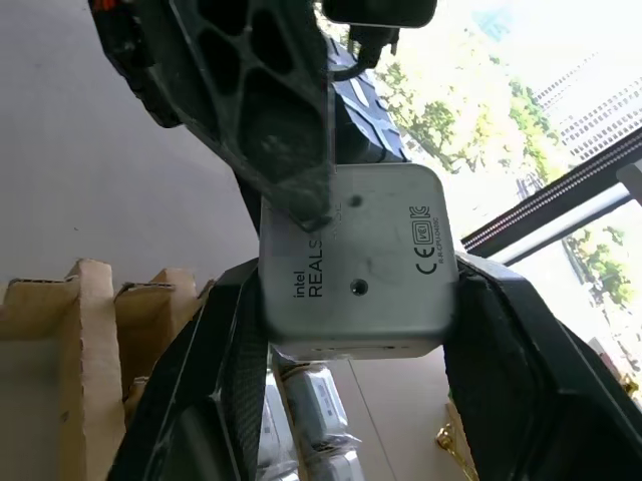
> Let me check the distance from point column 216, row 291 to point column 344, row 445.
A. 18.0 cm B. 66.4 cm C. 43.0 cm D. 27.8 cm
A. 18.0 cm
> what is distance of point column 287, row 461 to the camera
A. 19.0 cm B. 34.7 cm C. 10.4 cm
A. 19.0 cm
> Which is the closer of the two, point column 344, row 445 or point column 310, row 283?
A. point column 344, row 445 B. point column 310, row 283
B. point column 310, row 283
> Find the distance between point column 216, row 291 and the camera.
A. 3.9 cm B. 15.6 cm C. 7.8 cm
C. 7.8 cm
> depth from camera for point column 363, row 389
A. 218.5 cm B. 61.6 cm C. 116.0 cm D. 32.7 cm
D. 32.7 cm
